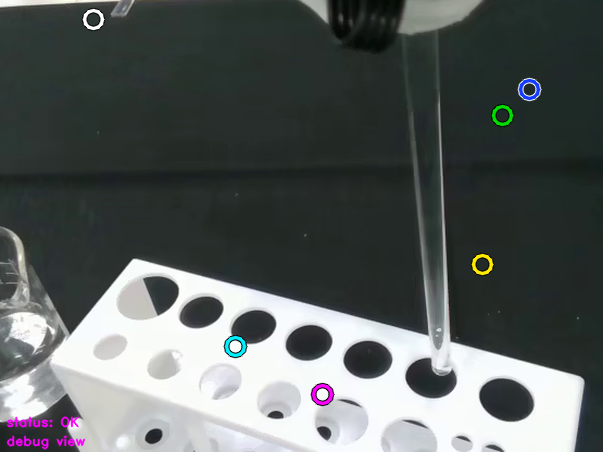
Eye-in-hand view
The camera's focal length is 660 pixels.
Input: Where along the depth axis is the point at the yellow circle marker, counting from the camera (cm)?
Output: 45.1 cm.
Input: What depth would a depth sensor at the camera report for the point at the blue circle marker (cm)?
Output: 59.8 cm.
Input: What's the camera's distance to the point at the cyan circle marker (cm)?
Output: 30.8 cm.
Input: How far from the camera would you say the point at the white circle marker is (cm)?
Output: 76.8 cm.
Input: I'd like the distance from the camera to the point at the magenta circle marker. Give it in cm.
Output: 28.6 cm.
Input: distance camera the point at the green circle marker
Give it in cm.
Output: 57.2 cm.
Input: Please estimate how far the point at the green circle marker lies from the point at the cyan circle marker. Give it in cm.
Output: 36.6 cm.
